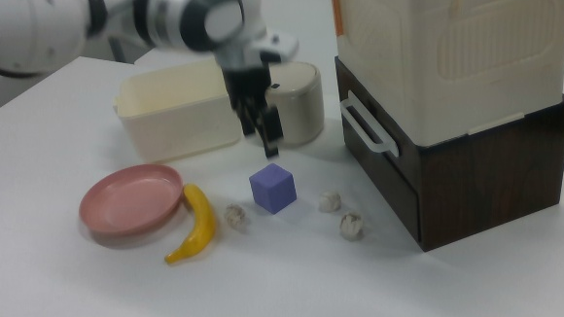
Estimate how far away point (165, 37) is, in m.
0.789
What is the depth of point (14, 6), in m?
0.560
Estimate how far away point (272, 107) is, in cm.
91.3
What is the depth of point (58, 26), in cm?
59.3
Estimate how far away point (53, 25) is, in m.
0.588
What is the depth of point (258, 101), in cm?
92.8
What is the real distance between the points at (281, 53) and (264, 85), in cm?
7.6
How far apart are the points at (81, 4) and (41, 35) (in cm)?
6.7
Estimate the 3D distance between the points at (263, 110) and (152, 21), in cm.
21.6
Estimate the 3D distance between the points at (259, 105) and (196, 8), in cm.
21.7
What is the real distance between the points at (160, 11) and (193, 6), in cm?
4.9
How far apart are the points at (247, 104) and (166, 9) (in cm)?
23.3
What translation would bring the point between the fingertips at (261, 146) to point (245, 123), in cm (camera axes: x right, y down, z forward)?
-2.9, -3.8, 1.8
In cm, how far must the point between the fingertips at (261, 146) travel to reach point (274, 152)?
5.9
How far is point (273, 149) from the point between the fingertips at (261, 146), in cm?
6.1
